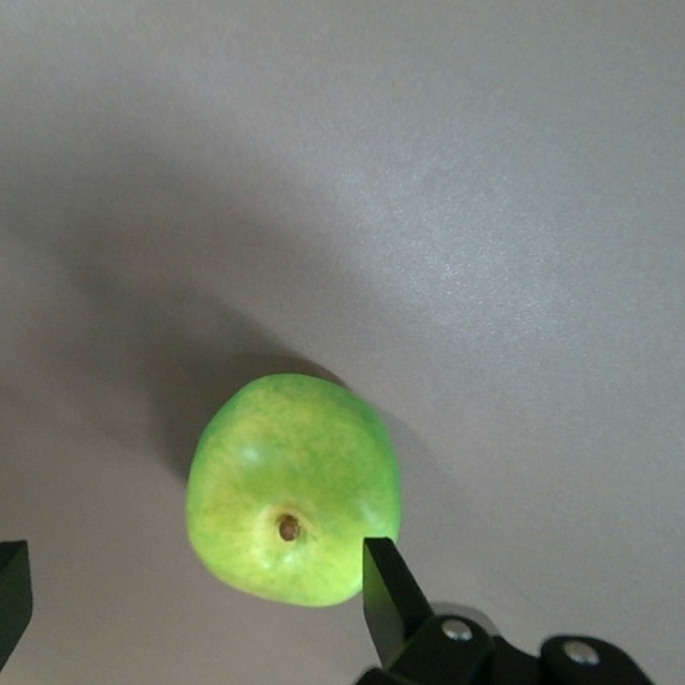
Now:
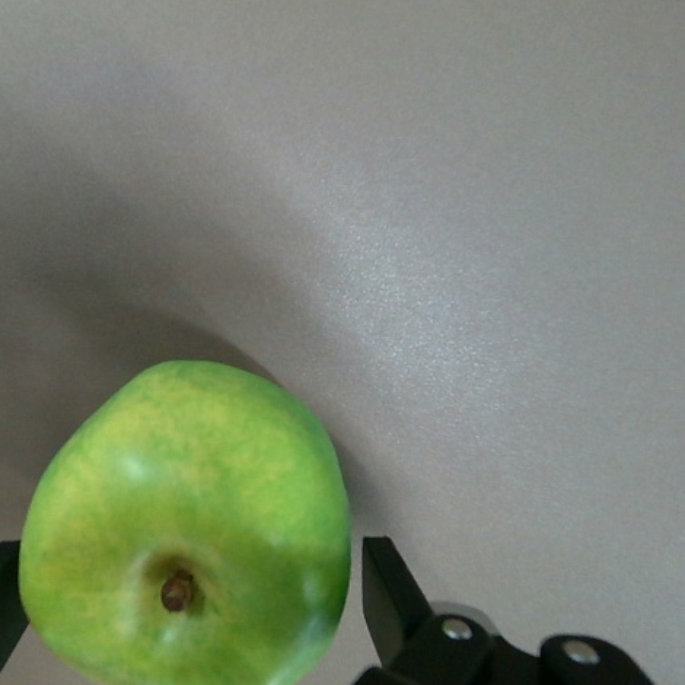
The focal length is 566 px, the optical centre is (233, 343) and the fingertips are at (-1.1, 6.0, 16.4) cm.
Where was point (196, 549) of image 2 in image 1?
[300, 502]
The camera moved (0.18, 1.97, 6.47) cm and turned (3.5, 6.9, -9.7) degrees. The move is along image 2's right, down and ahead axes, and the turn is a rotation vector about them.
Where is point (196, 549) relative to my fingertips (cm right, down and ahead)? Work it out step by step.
In image 1: (300, 502)
Lens distortion: small
Corrected for the turn = (300, 502) rotated by (-3.5, -6.9, 9.7) degrees = (201, 543)
Shift in y = 543 - 549 = -6 px, too small to triangulate
Estimated depth ≈ 11.8 cm
Right of the camera = (x - centre x) × depth / focal length = (196 - 233) × 11.8 / 566 = -0.8 cm
Down from the camera = (y - centre y) × depth / focal length = (549 - 343) × 11.8 / 566 = 4.3 cm
Offset = (right, down, depth) - fingertips = (-0.8, 4.3, 11.8) - (-1.1, 6.0, 16.4) = (0.3, -1.7, -4.6) cm
Would closing now pinch that exact spot? no
